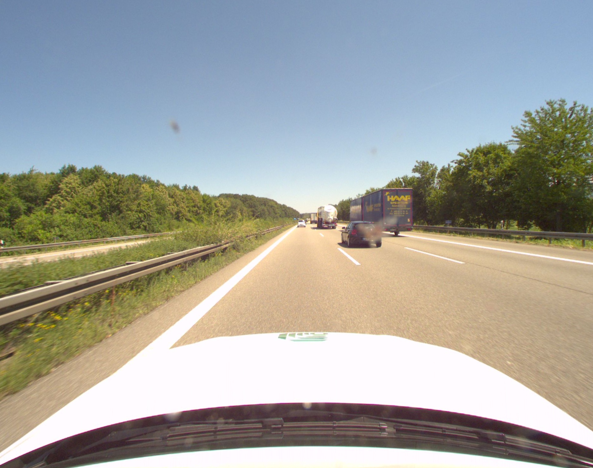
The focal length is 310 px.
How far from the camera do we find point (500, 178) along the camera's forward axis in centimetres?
2776

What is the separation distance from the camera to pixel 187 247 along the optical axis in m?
9.72

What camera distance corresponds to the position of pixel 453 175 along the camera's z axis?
1311 inches

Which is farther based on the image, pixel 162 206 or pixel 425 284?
pixel 162 206

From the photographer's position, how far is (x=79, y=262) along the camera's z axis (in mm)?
6360

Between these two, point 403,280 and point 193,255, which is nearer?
point 403,280

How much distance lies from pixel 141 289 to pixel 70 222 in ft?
118

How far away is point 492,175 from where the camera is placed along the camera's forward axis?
1097 inches

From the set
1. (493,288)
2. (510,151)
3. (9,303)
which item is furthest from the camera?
(510,151)

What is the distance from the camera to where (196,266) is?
366 inches

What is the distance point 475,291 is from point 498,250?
9.39m

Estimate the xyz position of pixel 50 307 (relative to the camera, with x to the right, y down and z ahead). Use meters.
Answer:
(-3.20, 0.94, 4.10)

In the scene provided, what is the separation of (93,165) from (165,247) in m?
66.1

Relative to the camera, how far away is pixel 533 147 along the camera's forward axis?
872 inches

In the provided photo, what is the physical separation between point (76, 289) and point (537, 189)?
28.3m

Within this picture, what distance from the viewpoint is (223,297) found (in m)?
6.20

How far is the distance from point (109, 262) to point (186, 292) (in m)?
1.78

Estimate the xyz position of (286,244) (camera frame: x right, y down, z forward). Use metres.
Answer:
(-0.61, 0.64, 18.84)

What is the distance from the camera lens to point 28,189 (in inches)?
2187

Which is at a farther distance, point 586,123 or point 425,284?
point 586,123

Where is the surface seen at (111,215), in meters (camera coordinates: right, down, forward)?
(-25.65, -2.64, 42.69)

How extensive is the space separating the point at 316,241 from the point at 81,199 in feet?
170

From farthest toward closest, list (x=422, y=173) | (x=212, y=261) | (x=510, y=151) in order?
(x=422, y=173), (x=510, y=151), (x=212, y=261)
